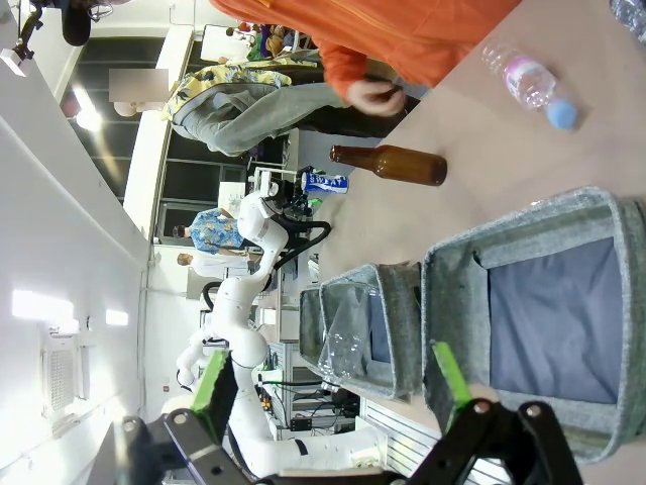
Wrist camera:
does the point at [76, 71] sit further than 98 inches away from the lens Yes.
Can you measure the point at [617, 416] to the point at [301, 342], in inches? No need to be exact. Around 37 inches.
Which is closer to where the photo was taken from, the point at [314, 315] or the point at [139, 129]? The point at [314, 315].
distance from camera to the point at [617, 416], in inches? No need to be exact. Around 9 inches.
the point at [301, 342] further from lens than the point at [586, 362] Yes.
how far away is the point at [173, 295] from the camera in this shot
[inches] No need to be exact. Around 214 inches.
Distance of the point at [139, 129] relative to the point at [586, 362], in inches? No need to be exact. Around 262 inches.
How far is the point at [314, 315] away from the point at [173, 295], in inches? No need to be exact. Around 196 inches.
